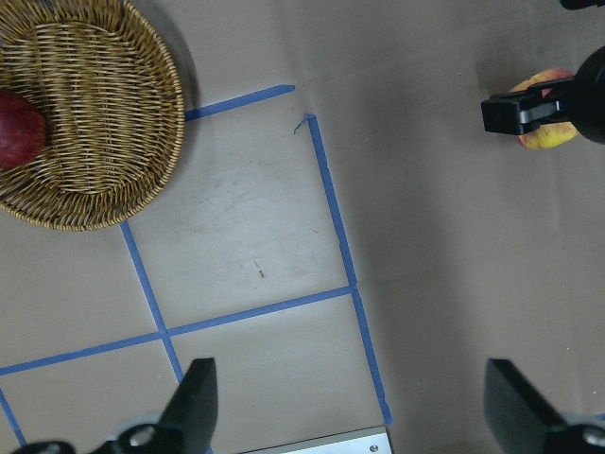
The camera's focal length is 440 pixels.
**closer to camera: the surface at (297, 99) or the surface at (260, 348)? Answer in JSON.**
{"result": "surface at (297, 99)"}

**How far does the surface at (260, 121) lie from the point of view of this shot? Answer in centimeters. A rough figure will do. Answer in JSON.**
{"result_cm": 46}

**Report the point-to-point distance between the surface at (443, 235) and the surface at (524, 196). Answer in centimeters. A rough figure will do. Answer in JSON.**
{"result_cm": 10}

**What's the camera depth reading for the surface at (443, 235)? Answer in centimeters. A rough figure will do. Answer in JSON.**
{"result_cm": 49}

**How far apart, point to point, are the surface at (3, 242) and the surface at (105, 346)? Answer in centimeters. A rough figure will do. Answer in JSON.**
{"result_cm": 17}

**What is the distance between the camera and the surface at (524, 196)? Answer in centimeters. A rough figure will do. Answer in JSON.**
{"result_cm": 48}

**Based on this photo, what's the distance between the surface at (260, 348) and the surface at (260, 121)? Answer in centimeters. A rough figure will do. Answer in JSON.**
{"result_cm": 27}

